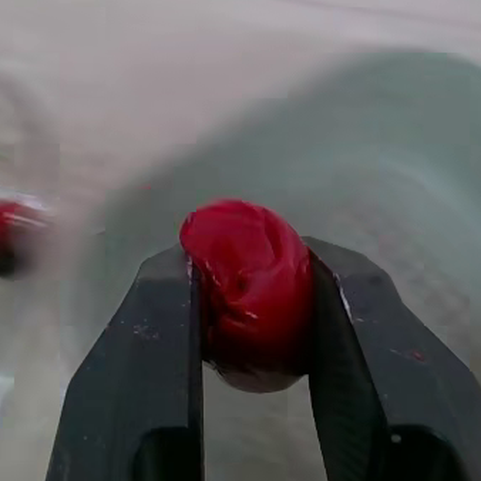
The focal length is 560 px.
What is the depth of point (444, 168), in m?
0.217
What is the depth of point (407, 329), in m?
0.068
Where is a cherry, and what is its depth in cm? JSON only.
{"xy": [246, 289], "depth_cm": 7.9}
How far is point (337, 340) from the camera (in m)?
0.072
